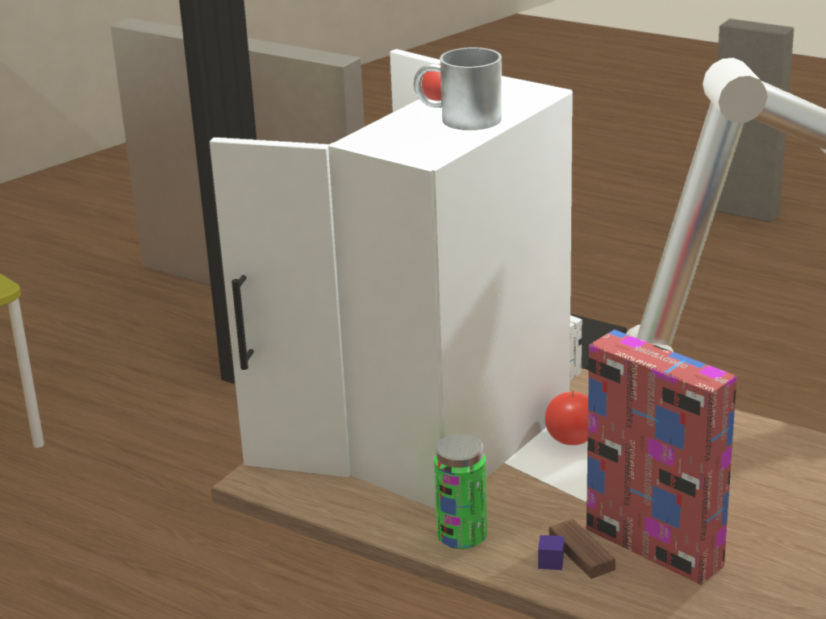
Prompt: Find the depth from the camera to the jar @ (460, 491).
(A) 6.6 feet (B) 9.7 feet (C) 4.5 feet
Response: A

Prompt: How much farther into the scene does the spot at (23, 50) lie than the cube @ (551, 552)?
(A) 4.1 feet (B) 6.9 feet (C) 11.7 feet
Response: C

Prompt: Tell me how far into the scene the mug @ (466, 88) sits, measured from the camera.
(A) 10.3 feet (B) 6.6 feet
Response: B

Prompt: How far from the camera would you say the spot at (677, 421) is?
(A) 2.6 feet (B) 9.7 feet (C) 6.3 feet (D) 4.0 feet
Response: C

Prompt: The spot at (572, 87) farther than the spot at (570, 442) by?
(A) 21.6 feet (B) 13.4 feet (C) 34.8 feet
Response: B

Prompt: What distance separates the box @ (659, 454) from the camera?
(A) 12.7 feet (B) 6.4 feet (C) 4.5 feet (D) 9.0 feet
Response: B

